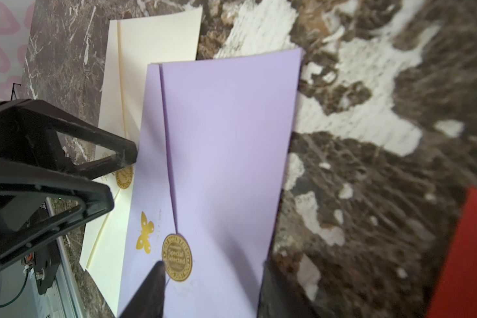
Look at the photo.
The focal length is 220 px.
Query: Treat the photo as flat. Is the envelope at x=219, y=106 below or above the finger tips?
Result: Above
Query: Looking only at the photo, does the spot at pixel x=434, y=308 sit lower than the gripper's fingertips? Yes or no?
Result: Yes
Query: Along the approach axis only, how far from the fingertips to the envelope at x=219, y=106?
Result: Around 5.1 centimeters
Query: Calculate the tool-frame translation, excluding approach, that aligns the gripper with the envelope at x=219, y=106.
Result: Right 0.3 centimeters and up 5.5 centimeters
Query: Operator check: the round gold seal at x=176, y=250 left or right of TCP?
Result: Left
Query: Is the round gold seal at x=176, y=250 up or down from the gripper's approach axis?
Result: Down
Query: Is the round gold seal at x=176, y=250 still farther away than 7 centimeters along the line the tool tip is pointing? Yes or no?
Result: No
